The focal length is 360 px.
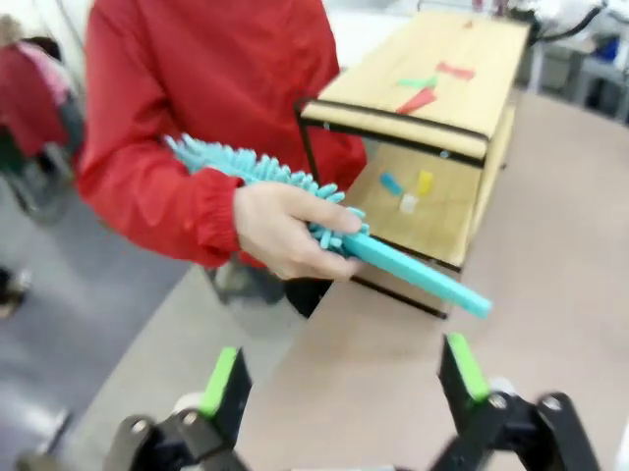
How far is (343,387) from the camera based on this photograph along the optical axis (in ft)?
1.694

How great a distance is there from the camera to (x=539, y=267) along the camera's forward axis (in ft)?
1.850

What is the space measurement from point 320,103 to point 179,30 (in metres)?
0.223

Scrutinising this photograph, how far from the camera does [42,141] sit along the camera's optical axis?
1.519 m

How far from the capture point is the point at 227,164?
382 millimetres

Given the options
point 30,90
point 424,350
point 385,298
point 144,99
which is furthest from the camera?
point 30,90

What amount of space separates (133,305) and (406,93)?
1.927 meters

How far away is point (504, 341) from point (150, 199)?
0.538m

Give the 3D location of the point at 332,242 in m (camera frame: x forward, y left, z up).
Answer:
(0.321, -0.011, -0.001)

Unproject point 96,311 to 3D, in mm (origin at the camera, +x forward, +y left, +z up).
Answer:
(1839, 1351, -421)

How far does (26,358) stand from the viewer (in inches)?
67.79

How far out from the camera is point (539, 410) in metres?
0.085

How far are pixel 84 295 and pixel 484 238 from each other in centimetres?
226.8

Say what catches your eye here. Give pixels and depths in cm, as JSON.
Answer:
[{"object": "shelf", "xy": [432, 89], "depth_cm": 35.4}, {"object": "duster", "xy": [408, 270], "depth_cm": 30.2}]

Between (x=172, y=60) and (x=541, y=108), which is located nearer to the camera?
(x=172, y=60)

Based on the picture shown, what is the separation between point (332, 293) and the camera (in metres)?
0.618

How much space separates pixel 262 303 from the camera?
5.489 ft

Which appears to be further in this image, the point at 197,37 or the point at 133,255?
the point at 133,255
